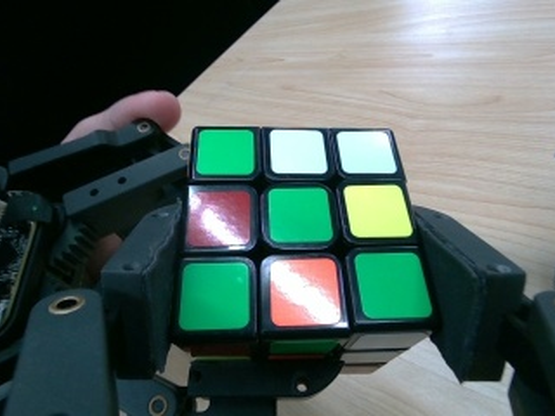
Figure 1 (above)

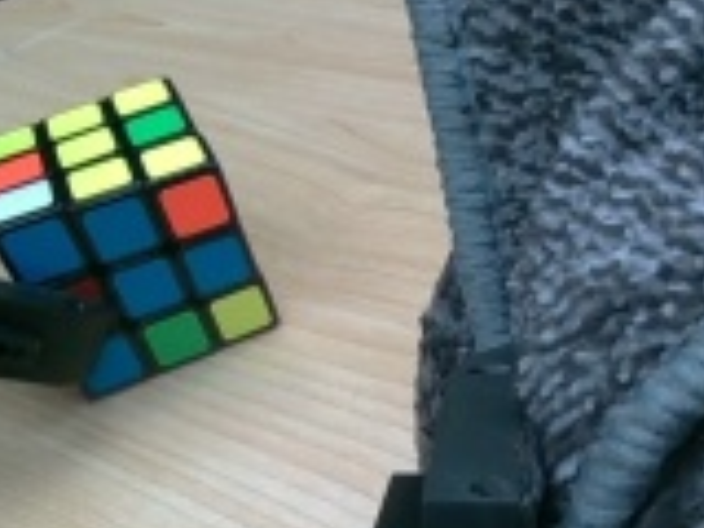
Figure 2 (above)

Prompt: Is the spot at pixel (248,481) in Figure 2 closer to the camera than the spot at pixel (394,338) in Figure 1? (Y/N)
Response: N

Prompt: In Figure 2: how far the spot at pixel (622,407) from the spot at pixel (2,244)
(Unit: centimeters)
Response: 20.4 cm

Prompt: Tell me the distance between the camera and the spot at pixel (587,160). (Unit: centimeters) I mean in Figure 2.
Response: 8.7 cm

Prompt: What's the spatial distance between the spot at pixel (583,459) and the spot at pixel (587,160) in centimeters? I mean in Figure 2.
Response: 2.7 cm

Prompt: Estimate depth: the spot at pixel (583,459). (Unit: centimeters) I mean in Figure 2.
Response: 8.0 cm

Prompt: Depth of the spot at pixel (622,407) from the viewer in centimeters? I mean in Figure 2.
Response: 7.9 cm

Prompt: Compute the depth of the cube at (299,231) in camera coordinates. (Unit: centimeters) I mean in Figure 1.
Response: 8.8 cm

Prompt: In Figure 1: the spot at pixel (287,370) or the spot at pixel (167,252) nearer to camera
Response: the spot at pixel (167,252)

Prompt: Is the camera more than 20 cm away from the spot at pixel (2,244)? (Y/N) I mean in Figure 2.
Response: Y

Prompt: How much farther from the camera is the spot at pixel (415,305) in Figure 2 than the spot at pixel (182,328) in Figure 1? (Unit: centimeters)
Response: 21.0 cm

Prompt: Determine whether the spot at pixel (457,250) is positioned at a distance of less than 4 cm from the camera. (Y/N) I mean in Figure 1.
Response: N

